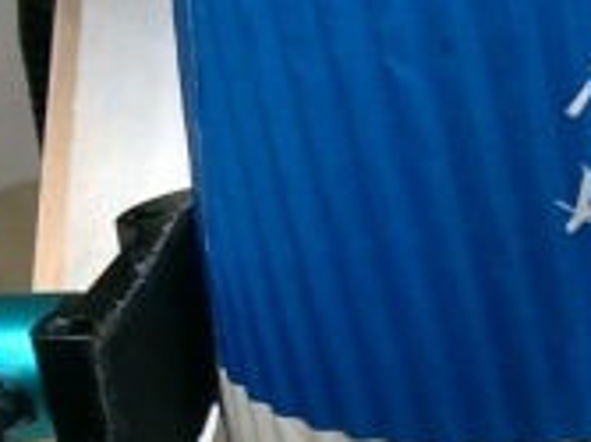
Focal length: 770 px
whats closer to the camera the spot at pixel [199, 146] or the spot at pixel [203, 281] the spot at pixel [199, 146]
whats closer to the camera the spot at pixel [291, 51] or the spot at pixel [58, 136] the spot at pixel [291, 51]
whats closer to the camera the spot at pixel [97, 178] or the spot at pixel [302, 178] the spot at pixel [302, 178]
